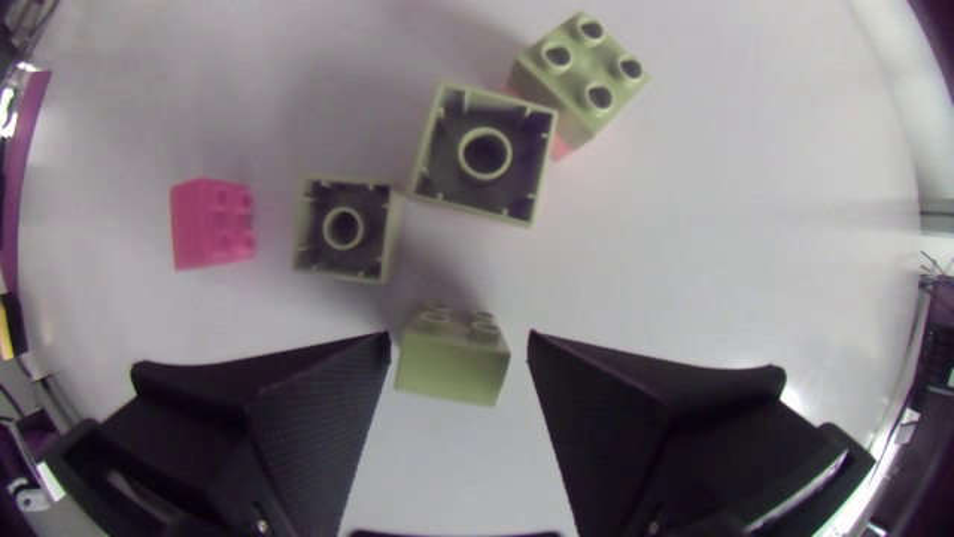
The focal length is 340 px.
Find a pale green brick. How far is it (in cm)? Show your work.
Position in the image: (452, 357)
Edge pixels: (400, 343), (507, 364)
Span in the image = sqrt((507 - 400)^2 + (364 - 343)^2) = 109 px
Actual span ≈ 3.1 cm
Depth = focal length * actual span / span in the image = 340 * 3.1 / 109 = 9.7 cm
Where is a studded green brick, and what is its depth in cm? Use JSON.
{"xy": [582, 75], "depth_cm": 8.2}
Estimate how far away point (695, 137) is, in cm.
12.2
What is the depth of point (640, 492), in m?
0.046
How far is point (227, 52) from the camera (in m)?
0.115
